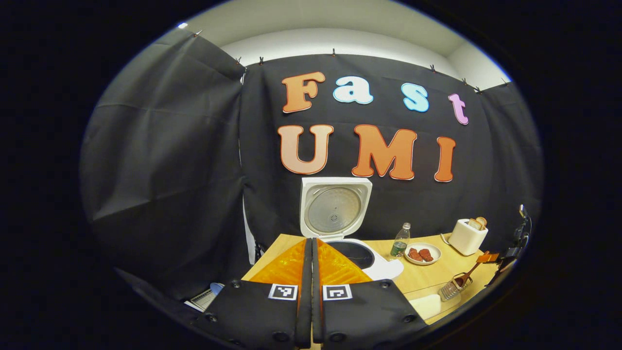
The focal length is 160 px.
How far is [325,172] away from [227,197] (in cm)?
58.6

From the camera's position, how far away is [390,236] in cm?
78.6

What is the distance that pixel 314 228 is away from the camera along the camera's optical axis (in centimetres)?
48.2

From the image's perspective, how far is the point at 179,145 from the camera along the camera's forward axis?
47.2 centimetres

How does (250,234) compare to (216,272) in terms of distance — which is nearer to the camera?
(216,272)

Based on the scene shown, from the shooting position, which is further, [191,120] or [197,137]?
[197,137]

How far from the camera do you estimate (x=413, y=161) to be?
0.720 m

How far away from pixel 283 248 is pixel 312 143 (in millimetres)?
633

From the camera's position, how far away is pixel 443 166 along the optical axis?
2.221 feet

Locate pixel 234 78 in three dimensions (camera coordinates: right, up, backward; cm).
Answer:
(-52.6, 76.5, -76.6)

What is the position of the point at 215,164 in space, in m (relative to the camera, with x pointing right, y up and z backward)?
(-0.509, 0.076, -0.714)

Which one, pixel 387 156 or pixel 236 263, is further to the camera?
pixel 236 263

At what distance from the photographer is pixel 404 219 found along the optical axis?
0.761 meters

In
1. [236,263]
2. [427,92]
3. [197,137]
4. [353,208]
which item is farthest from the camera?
[236,263]

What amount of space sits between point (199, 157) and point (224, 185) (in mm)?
248

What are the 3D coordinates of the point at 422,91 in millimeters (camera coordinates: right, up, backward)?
(700, 612, -644)

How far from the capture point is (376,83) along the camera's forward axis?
0.709 meters

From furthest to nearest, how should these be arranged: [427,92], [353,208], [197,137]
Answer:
[427,92] → [197,137] → [353,208]

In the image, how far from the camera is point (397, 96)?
27.30 inches

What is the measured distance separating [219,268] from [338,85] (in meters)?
1.423

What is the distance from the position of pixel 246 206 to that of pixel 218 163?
0.383 meters

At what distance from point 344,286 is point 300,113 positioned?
2.943ft

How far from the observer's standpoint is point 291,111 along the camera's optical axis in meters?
0.827
